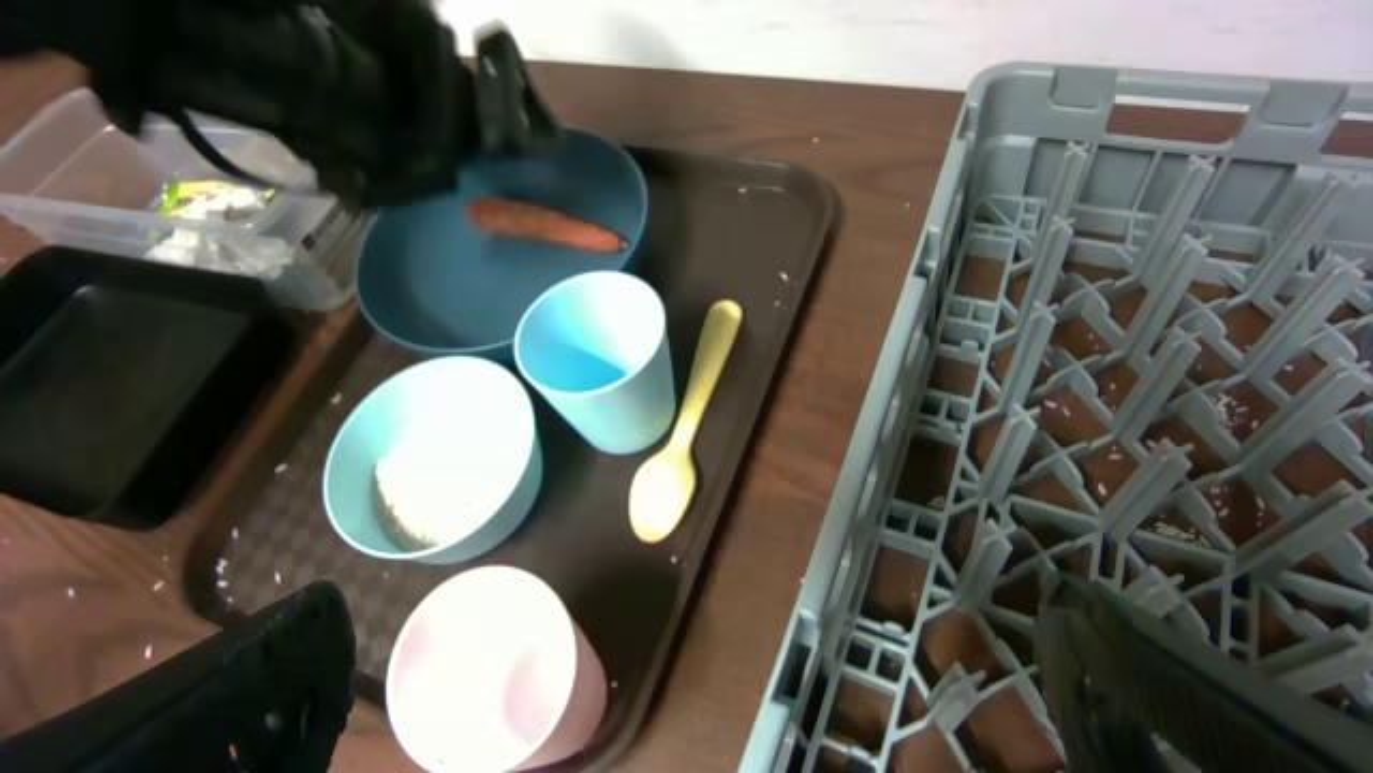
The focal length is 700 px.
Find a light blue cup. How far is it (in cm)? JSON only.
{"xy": [593, 361], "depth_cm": 39.3}
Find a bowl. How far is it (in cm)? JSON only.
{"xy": [445, 417], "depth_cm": 41.1}
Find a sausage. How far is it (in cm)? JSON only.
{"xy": [507, 217], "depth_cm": 49.2}
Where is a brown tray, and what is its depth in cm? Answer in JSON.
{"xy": [741, 213], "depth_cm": 49.1}
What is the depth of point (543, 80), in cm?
63.5
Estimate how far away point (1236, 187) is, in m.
0.38
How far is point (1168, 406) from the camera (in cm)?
34.2
